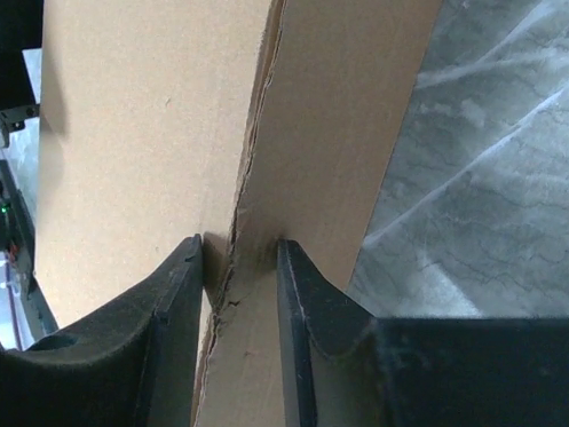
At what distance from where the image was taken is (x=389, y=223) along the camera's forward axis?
0.550 ft

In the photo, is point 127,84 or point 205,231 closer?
point 205,231

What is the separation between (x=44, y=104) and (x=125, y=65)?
110 millimetres

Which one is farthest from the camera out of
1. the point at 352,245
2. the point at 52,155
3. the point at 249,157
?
the point at 52,155

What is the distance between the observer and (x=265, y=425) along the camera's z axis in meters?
0.171

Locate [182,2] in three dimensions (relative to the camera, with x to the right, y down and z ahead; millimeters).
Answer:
(-29, -60, 138)

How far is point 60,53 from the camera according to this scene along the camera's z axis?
0.229m

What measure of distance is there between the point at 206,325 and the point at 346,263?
0.181ft

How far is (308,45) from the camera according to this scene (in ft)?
0.386

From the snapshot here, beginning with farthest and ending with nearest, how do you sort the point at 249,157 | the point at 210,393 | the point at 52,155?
the point at 52,155, the point at 210,393, the point at 249,157

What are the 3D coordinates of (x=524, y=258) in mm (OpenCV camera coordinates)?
(64, 12, 135)

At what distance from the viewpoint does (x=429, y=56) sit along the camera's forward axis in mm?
149

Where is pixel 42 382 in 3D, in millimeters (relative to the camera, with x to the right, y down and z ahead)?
(-22, 15, 44)

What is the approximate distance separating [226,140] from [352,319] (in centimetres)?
6.3

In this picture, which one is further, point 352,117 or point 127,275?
point 127,275

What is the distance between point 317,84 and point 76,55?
137mm

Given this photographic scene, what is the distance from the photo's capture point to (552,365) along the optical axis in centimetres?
3.3

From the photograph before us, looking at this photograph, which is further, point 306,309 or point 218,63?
point 218,63

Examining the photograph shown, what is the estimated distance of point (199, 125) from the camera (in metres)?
0.138

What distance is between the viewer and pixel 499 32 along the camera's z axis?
0.132 m

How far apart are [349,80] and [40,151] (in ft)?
0.664

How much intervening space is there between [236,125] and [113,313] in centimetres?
5.6

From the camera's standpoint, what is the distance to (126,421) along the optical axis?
63 millimetres
